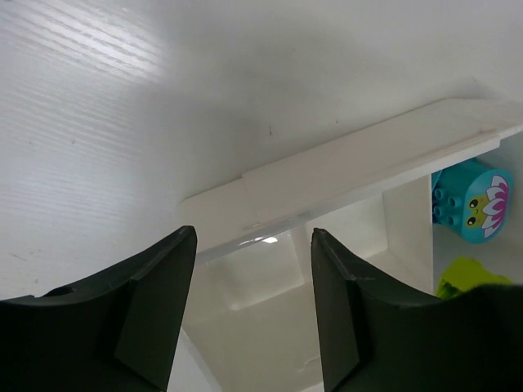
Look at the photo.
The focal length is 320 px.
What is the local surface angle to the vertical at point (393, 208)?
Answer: 1 degree
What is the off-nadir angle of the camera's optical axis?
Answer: 28 degrees
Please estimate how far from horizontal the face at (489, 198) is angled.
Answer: 6 degrees
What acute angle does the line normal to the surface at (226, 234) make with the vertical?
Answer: 84 degrees
